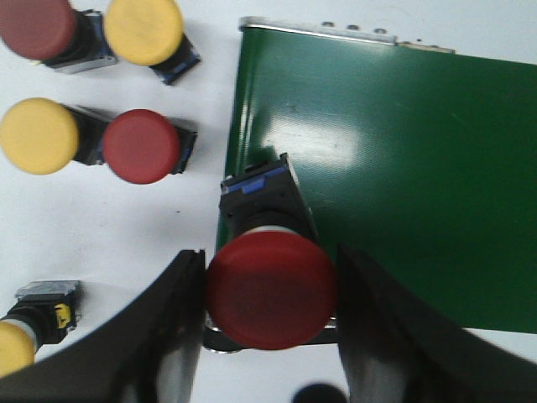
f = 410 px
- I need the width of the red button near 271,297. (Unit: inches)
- 1.4in or so.
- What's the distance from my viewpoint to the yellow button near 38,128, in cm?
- I'd say 20.8cm.
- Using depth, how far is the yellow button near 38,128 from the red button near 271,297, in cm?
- They're about 16.2cm apart.
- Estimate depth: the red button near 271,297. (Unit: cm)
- Maybe 11.1cm.
